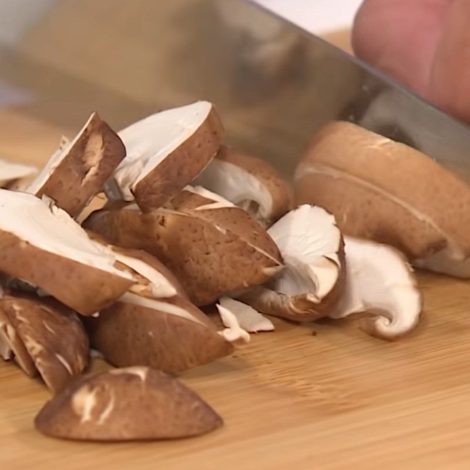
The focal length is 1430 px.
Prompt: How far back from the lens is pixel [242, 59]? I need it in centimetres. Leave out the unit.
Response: 39.1

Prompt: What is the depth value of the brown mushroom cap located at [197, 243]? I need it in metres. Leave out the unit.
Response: 0.311

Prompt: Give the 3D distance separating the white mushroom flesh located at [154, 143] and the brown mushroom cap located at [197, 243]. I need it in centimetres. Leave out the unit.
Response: 3.2

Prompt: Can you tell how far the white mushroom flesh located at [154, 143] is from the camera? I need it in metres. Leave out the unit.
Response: 0.330

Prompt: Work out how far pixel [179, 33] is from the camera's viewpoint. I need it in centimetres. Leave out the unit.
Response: 39.5

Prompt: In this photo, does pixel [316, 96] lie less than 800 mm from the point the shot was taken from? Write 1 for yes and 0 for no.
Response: 1

